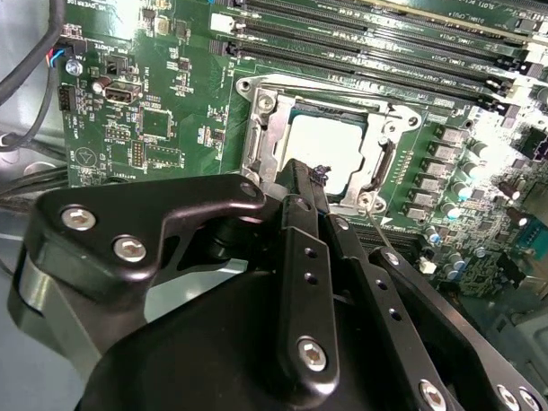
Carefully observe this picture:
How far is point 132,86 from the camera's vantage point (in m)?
0.183

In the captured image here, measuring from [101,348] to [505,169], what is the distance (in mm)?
231

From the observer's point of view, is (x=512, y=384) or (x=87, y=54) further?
(x=87, y=54)

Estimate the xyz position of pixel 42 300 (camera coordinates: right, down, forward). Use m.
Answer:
(-0.048, 0.020, 0.073)

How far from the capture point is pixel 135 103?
7.50 inches

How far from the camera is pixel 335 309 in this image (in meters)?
0.088

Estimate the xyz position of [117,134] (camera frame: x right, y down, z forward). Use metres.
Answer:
(-0.088, -0.040, 0.199)

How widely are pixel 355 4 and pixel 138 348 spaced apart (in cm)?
17.0

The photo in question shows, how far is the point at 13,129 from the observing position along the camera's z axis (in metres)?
0.213

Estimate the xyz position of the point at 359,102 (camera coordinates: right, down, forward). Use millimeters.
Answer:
(46, -55, 188)

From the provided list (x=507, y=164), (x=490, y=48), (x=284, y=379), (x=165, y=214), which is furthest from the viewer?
(x=507, y=164)

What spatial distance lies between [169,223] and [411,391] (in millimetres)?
62

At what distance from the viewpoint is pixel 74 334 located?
67 mm

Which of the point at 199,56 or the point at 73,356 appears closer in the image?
the point at 73,356

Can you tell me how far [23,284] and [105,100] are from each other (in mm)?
142

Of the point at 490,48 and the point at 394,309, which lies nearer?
the point at 394,309

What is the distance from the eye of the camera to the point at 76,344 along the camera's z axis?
2.64 inches

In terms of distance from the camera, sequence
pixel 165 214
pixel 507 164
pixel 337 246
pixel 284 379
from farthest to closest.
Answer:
1. pixel 507 164
2. pixel 337 246
3. pixel 165 214
4. pixel 284 379

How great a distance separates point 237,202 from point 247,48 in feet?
0.338

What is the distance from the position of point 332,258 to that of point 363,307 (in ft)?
0.071

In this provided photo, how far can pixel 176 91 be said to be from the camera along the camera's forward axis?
0.615 ft

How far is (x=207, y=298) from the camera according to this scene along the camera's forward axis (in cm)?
7.6

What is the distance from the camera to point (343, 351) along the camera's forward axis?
0.249 feet
